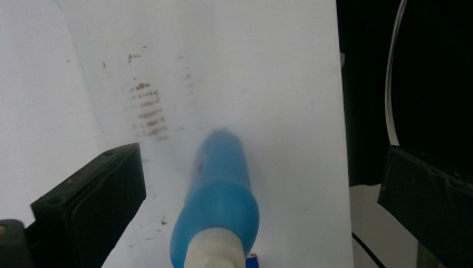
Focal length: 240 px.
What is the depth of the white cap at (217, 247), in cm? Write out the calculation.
Real size: about 3.0 cm
Opposite edges: (187, 247), (242, 247)
Size in the image = 242 - 187 = 55 px
Depth = focal length * real size / size in the image = 240 * 3.0 / 55 = 13.1 cm
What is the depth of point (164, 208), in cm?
32.1
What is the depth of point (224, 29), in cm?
27.7
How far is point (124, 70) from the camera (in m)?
0.279
